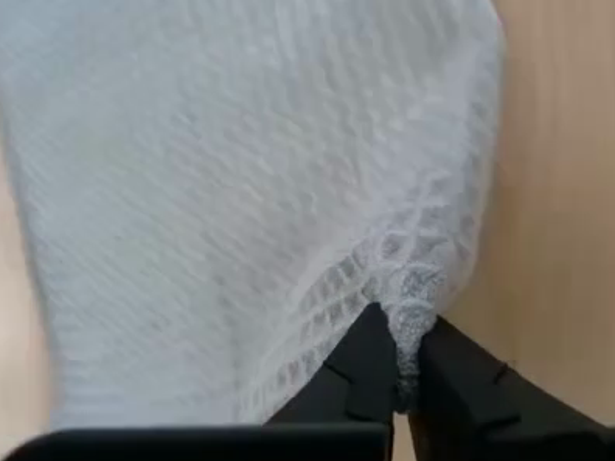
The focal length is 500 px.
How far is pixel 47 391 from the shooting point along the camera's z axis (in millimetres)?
222

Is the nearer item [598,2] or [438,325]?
[438,325]

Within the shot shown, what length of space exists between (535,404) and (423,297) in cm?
4.0

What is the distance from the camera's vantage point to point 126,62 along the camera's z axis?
0.197m

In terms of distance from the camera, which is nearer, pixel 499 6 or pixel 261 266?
pixel 499 6

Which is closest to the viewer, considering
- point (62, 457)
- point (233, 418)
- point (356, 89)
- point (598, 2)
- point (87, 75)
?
point (62, 457)

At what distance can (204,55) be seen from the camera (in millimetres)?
178

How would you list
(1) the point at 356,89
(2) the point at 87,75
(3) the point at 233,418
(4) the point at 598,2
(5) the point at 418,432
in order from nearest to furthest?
(5) the point at 418,432
(4) the point at 598,2
(1) the point at 356,89
(3) the point at 233,418
(2) the point at 87,75

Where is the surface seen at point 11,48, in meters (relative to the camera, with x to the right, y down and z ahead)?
(-0.126, -0.078, 0.229)

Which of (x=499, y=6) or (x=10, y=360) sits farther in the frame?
(x=10, y=360)

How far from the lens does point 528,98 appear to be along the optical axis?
0.425 ft

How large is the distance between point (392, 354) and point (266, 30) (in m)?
0.123

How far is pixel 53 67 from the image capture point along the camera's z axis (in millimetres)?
216

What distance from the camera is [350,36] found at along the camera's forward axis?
15.0 centimetres

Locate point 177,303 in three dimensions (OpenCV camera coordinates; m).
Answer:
(-0.046, 0.026, 0.184)

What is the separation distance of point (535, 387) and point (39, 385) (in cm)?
22.1

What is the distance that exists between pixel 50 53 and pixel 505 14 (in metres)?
0.180

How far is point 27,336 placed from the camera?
0.227 metres

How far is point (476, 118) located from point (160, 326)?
13.1 cm

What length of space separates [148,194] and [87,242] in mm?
37

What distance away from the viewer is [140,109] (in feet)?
0.635

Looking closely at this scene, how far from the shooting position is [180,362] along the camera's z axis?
18.4 centimetres

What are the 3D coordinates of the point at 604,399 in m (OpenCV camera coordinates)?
(0.076, 0.043, 0.120)
